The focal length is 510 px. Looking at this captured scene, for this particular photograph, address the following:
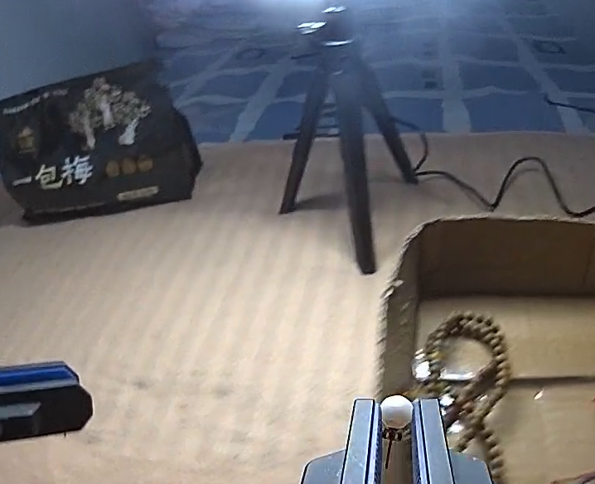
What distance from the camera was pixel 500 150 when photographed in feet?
1.65

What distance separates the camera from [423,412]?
10.6 cm

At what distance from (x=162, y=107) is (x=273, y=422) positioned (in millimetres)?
331

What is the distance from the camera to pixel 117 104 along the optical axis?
489 millimetres

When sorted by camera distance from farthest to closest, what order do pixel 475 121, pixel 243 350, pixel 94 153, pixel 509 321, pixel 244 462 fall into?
pixel 475 121, pixel 94 153, pixel 243 350, pixel 509 321, pixel 244 462

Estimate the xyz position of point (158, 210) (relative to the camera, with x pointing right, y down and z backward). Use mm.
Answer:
(-148, -35, -528)

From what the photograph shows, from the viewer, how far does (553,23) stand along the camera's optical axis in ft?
3.20

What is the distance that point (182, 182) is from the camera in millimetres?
523

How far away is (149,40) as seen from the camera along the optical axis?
1.17 metres

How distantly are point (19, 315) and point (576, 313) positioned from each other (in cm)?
47.2

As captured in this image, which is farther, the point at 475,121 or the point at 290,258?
the point at 475,121

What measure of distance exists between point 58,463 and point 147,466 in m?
0.07

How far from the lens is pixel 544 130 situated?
21.62 inches

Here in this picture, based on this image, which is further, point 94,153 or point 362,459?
point 94,153

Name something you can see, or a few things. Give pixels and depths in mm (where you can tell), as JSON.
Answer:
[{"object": "black tripod", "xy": [349, 130], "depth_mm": 377}, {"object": "black printed bag", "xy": [96, 147], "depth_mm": 510}, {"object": "brown bead necklace", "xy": [481, 362]}]

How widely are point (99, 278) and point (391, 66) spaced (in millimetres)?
581

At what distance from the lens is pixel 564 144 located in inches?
19.58

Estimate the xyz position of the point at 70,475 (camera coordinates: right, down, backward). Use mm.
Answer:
(-157, 146, -287)
